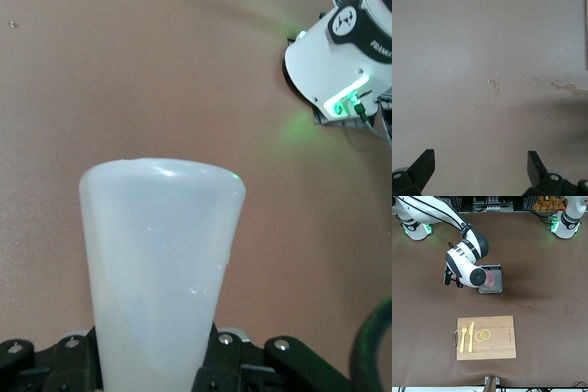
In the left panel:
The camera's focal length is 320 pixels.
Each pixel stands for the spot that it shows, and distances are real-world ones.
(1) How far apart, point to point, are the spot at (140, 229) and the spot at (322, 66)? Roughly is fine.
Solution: 20 inches
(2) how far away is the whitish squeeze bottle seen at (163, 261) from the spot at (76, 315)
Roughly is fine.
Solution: 9 inches
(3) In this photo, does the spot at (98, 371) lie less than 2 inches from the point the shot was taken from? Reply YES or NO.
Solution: NO
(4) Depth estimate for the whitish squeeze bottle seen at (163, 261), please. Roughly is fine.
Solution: 4 inches
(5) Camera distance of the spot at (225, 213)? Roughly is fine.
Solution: 5 inches
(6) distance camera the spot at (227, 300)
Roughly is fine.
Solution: 14 inches
